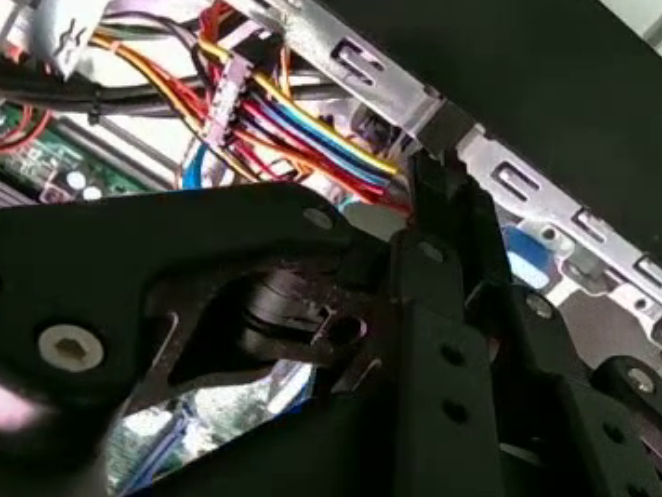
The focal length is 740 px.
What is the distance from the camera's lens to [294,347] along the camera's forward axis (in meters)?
0.114

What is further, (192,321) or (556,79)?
(556,79)

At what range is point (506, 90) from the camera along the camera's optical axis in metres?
0.161

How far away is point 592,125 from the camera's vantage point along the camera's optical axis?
163mm

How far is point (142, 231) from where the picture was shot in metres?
0.093

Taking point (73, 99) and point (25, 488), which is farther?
point (73, 99)

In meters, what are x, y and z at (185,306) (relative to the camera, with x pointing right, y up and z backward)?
(-0.019, -0.007, -0.096)

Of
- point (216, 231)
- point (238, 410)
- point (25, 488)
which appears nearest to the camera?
point (25, 488)

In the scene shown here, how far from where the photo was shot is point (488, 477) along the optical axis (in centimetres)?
7.5

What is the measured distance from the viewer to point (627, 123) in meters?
0.163

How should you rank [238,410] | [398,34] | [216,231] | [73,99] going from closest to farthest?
1. [216,231]
2. [398,34]
3. [73,99]
4. [238,410]

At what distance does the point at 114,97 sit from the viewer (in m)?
0.295

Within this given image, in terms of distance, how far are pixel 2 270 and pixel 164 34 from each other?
0.257 metres

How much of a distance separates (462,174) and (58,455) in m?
0.113

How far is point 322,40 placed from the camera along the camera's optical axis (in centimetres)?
16.2

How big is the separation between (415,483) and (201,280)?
40 mm

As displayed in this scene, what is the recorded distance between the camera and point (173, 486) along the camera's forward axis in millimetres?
69

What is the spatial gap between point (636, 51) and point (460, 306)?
0.083 metres

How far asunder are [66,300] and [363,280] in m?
0.051

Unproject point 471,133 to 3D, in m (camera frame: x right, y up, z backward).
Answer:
(0.033, 0.027, -0.171)

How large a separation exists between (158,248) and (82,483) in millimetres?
29

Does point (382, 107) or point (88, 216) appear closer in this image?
point (88, 216)

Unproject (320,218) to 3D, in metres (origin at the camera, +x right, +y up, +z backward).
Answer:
(-0.001, 0.005, -0.115)
